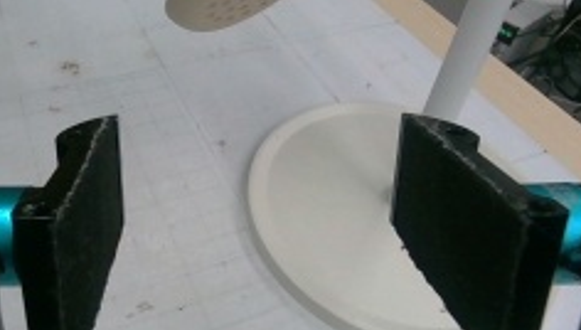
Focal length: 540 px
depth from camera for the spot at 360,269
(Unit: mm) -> 336 mm
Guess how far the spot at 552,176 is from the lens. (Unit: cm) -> 44.3 cm
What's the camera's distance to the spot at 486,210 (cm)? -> 7.8 cm
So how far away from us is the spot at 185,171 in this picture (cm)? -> 38.1 cm
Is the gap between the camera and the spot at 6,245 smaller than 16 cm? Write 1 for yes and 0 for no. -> 1
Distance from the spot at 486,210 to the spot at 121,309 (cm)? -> 26.5 cm
